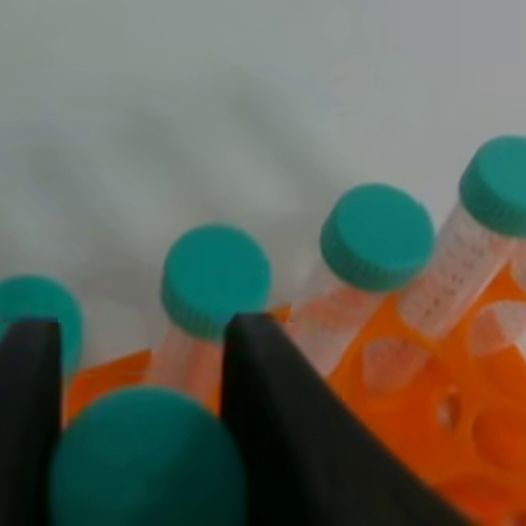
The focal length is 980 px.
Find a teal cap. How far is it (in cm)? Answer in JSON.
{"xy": [215, 267], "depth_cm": 18.1}
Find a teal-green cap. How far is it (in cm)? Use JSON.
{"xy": [147, 460], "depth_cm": 10.0}
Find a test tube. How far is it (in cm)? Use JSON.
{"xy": [376, 239], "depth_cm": 18.7}
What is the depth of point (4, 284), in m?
0.173
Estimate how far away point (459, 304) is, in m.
0.231
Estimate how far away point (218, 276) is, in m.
0.179
